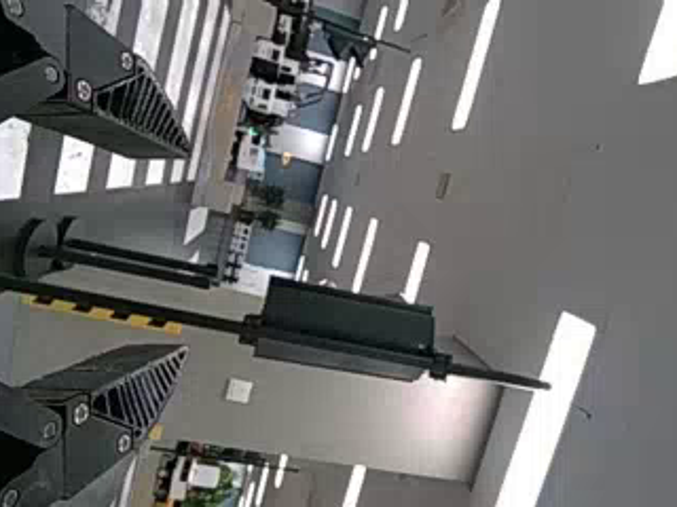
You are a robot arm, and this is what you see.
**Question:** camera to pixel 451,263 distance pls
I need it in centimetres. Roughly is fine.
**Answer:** Approx. 378 centimetres.

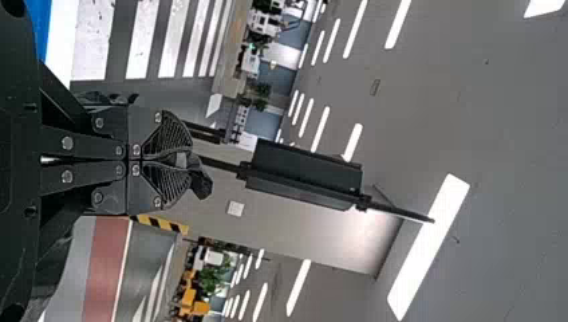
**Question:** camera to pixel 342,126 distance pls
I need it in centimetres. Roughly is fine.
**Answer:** Approx. 509 centimetres.

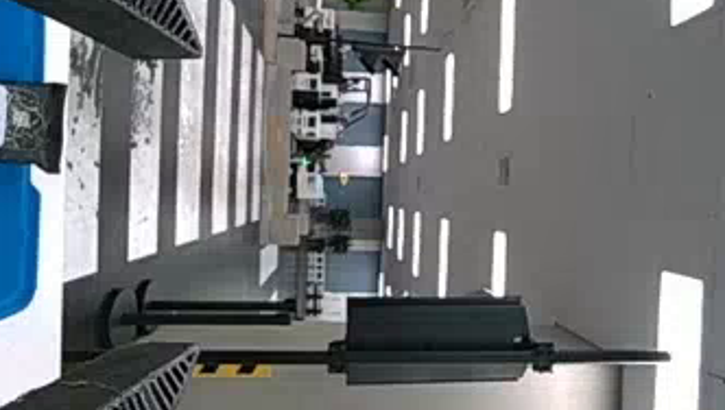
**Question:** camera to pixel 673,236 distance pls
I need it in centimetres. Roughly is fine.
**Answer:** Approx. 213 centimetres.

